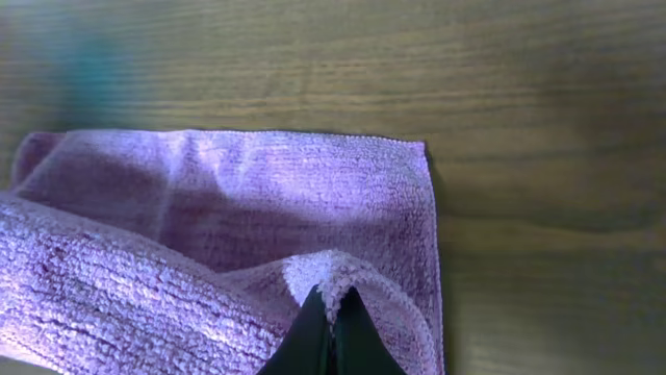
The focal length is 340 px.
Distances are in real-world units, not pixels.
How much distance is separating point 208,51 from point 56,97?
12.9 cm

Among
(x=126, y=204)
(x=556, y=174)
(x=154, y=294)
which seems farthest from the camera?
(x=126, y=204)

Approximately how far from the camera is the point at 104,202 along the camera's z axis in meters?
0.220

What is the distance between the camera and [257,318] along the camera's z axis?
0.130 metres

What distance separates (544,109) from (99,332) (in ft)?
0.761

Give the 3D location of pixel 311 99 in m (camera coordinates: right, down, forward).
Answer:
(-0.011, -0.052, 0.203)

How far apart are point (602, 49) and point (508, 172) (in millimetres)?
82

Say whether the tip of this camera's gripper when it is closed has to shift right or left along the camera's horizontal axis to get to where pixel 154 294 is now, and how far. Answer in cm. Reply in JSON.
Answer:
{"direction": "left", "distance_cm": 7.3}

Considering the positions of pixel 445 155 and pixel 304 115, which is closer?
pixel 445 155

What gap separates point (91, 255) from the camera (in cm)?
15.2

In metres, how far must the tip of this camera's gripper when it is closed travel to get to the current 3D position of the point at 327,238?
0.077

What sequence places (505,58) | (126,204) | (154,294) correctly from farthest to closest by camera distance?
(126,204)
(505,58)
(154,294)

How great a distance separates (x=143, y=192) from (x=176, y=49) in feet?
0.346

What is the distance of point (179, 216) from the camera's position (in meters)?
0.198

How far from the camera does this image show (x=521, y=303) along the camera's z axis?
0.150 m

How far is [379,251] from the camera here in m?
0.161

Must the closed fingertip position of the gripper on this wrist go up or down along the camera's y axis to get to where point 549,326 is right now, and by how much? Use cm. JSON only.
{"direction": "down", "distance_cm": 2.6}

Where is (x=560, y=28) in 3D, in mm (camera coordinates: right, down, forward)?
(124, -85, 180)

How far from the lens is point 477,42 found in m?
0.189

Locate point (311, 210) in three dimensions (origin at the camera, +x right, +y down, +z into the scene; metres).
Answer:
(-0.010, 0.013, 0.176)

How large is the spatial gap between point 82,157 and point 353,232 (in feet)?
0.647

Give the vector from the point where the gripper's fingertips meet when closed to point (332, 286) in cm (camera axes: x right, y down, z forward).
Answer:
(0.1, -0.9, -0.8)

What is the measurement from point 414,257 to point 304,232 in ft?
0.185

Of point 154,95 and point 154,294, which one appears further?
point 154,95

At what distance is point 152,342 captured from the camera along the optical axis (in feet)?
0.451

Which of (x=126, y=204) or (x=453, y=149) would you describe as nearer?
(x=453, y=149)

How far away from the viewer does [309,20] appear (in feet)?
0.720
